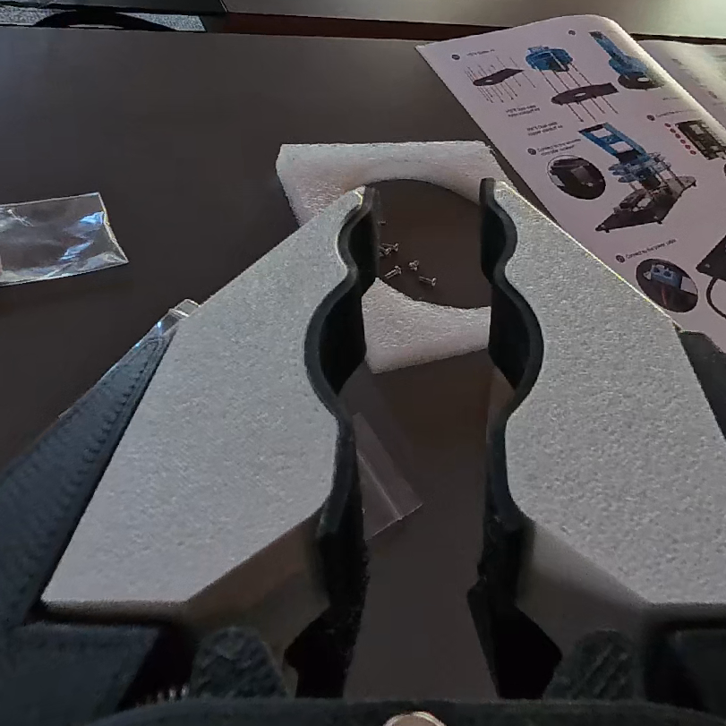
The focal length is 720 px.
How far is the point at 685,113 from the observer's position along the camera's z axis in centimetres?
43.6

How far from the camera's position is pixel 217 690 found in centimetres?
6.3

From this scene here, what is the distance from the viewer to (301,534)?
7.4 centimetres

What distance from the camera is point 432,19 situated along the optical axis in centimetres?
45.4
